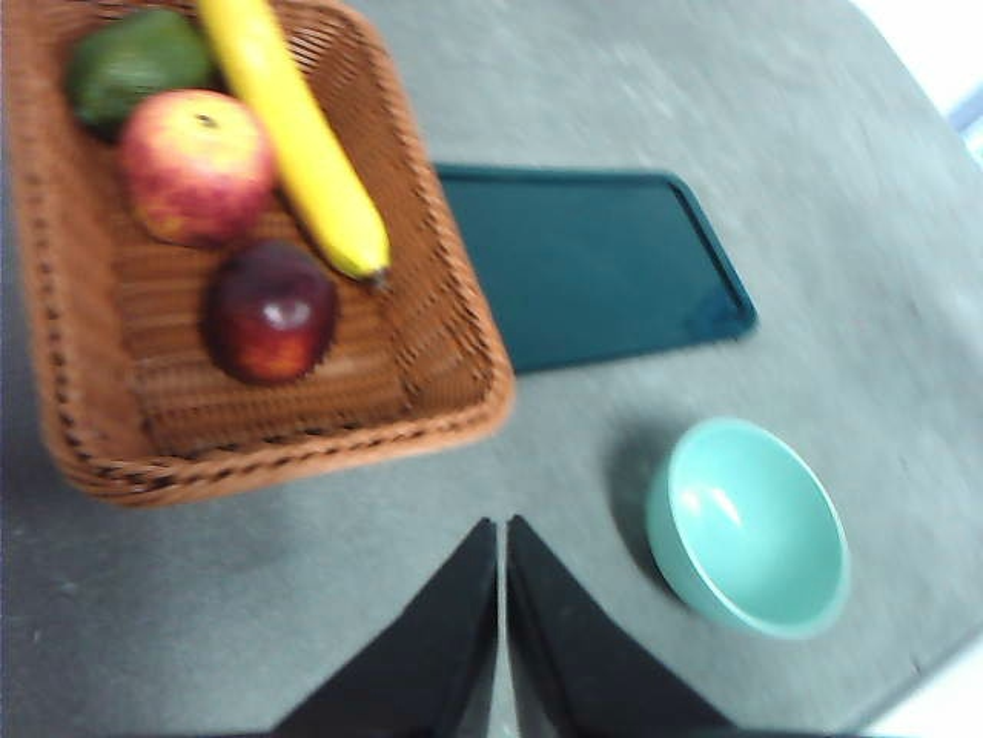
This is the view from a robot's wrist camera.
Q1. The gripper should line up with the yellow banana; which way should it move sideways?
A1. Left.

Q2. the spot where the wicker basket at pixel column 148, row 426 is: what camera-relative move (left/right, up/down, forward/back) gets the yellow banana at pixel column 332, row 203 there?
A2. 2.8 inches to the left, then 4.5 inches down, then 2.1 inches back.

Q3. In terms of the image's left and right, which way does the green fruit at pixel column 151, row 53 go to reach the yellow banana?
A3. Right.

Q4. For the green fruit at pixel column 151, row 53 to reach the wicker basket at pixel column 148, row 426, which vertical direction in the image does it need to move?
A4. Down.

